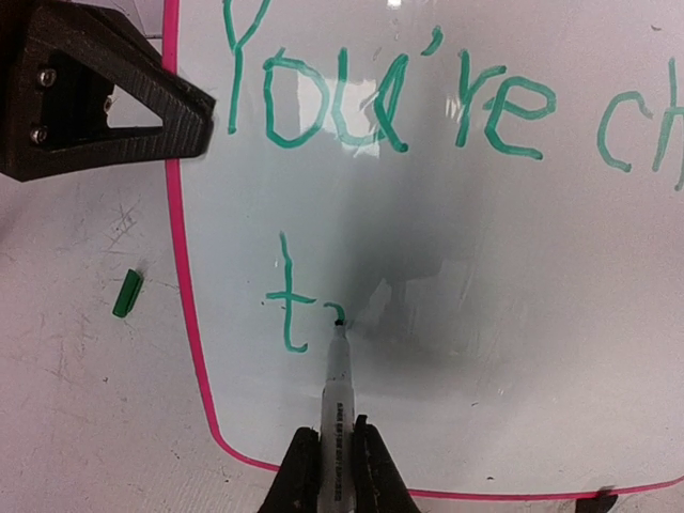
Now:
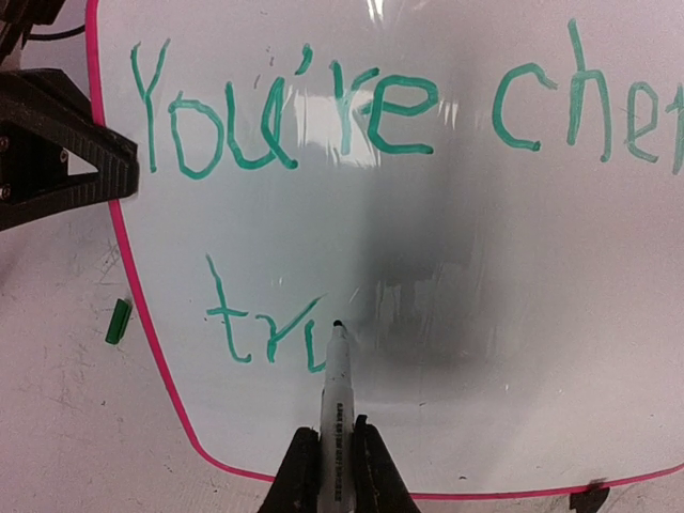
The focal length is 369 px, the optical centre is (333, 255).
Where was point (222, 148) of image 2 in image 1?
[324, 118]
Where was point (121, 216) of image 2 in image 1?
[178, 178]
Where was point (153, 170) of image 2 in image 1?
[231, 131]
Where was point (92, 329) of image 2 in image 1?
[97, 299]
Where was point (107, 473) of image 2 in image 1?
[105, 455]
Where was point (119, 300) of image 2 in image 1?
[130, 271]
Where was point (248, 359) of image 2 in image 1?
[303, 349]
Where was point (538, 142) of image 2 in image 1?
[629, 164]
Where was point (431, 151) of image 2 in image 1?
[540, 157]
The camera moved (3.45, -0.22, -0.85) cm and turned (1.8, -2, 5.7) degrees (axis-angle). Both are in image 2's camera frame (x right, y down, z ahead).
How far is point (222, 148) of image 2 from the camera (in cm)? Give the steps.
In image 1: (324, 118)
Lens distortion: too large to triangulate
Depth by eye ≈ 11.8 cm
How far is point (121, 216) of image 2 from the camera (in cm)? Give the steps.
In image 1: (178, 178)
Lens distortion: too large to triangulate
Depth by eye ≈ 13.7 cm
